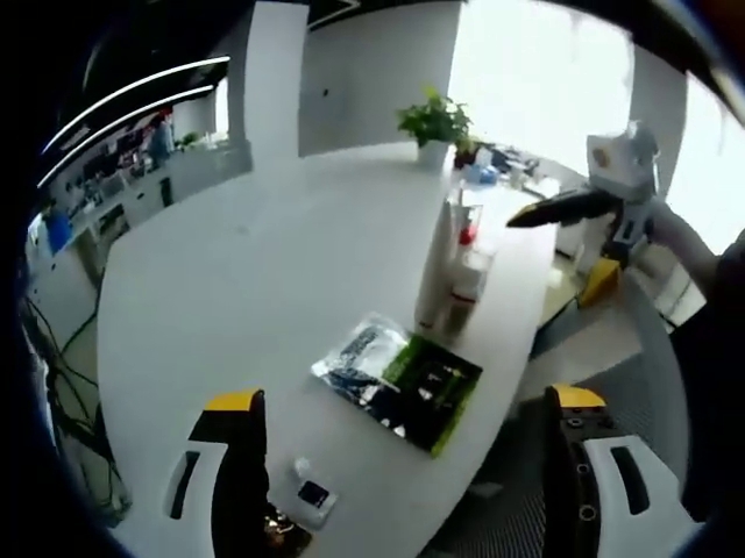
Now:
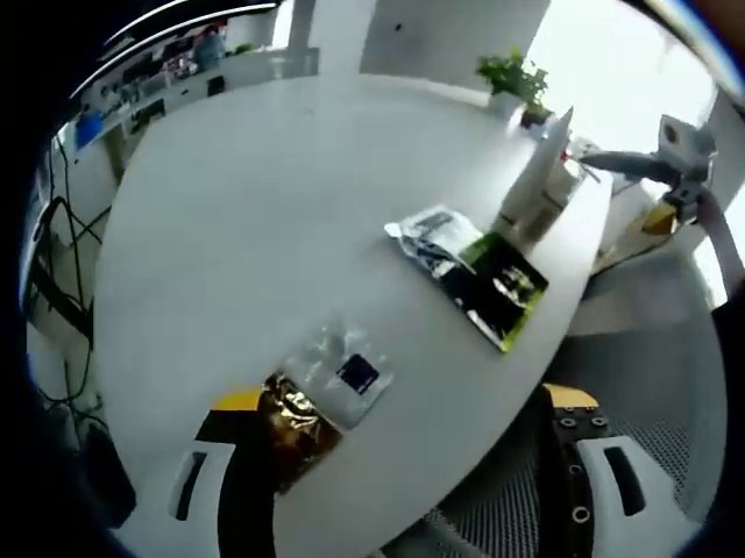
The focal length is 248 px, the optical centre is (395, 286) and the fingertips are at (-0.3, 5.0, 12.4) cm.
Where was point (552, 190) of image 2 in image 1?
[457, 286]
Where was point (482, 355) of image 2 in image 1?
[415, 465]
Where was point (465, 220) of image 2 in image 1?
[389, 330]
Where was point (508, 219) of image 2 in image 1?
[424, 323]
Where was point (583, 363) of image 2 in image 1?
[537, 429]
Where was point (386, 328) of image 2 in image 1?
[326, 458]
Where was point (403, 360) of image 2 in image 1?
[345, 486]
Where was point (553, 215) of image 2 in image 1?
[468, 307]
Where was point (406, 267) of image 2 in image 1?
[336, 401]
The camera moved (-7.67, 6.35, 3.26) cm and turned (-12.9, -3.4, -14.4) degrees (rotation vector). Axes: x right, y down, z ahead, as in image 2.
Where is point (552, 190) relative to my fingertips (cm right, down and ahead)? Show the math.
In image 1: (457, 286)
Lens distortion: too large to triangulate
Depth ≈ 19.8 cm
Right of the camera ≈ 15.7 cm
Down from the camera ≈ -9.7 cm
Offset = (right, down, depth) - fingertips = (15.7, -9.7, 19.8) - (-0.3, 5.0, 12.4) = (16.0, -14.7, 7.4) cm
If I closed now, would that point be between the fingertips? no
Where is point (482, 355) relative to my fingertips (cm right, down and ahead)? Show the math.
In image 1: (415, 465)
Lens distortion: too large to triangulate
Depth ≈ 18.5 cm
Right of the camera ≈ 7.0 cm
Down from the camera ≈ 5.5 cm
Offset = (right, down, depth) - fingertips = (7.0, 5.5, 18.5) - (-0.3, 5.0, 12.4) = (7.3, 0.5, 6.1) cm
If I closed now, would that point be between the fingertips? no
